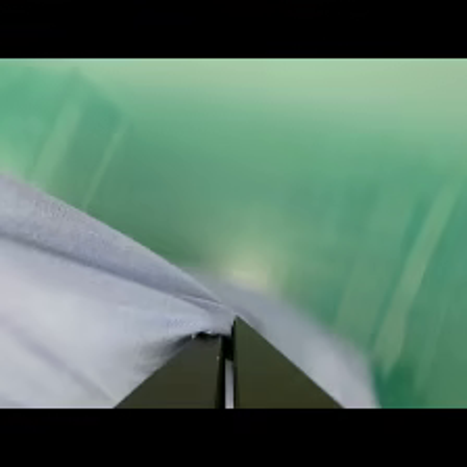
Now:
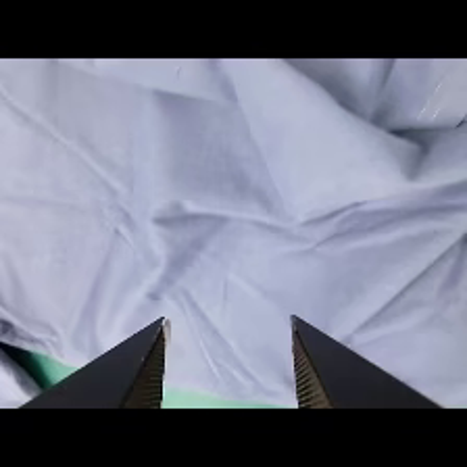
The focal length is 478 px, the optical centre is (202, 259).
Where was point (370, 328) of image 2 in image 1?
out of view
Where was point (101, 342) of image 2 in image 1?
out of view
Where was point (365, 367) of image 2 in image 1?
on the gripper
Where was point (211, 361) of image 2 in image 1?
out of view
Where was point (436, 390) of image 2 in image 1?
out of view
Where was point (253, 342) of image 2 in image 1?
out of view
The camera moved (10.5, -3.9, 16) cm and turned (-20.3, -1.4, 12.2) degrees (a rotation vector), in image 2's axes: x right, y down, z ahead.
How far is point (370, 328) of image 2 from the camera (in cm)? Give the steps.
In image 1: out of view, so can't triangulate
Depth ≈ 31.5 cm
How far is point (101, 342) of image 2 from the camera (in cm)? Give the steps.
In image 1: out of view, so can't triangulate
Depth ≈ 40.1 cm
